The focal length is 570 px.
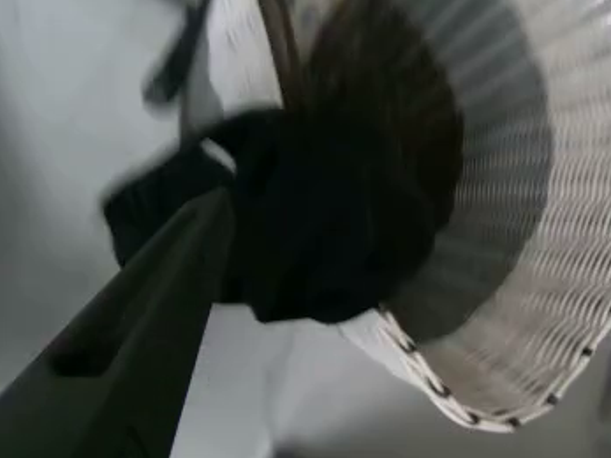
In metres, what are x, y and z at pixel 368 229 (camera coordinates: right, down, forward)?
(0.034, 0.000, 0.297)

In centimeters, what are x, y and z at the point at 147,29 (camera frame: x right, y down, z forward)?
(-19.8, -25.5, 76.0)

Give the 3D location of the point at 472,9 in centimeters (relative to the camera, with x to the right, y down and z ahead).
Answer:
(18.3, -24.2, 60.0)

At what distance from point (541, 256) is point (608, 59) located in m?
0.191

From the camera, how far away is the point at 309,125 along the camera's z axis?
11.07 inches

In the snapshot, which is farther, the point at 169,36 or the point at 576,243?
the point at 169,36

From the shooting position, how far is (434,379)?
359 millimetres

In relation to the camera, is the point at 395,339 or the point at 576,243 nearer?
the point at 395,339

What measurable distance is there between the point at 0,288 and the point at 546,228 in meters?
0.604

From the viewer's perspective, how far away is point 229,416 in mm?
782

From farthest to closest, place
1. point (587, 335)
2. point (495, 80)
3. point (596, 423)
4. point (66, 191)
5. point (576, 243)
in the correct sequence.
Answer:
point (596, 423), point (66, 191), point (495, 80), point (576, 243), point (587, 335)

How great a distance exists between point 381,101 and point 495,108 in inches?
7.51

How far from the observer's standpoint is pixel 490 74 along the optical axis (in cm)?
62.5

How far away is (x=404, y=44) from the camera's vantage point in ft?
2.353

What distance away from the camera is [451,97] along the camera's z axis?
70.3cm

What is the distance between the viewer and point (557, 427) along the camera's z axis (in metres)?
0.962

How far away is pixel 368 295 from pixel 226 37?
0.197m

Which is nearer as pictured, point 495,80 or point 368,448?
point 495,80

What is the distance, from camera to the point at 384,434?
85.1 centimetres

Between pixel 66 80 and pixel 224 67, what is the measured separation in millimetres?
393

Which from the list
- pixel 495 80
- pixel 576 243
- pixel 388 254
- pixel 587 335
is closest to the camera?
pixel 388 254

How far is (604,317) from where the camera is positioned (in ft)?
1.344

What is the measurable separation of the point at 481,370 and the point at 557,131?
0.854 ft
